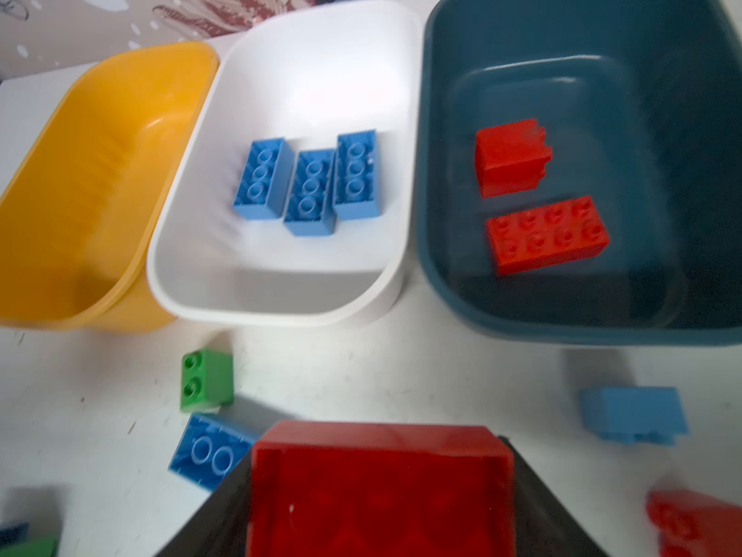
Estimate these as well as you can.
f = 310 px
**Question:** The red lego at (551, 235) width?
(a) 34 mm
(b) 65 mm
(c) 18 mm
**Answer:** a

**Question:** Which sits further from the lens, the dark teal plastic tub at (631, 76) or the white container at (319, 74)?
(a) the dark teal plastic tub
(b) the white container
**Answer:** b

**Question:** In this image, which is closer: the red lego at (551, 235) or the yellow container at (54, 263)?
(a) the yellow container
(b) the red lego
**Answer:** b

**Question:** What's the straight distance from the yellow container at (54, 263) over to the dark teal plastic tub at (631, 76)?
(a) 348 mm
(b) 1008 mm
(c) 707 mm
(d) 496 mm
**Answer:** d

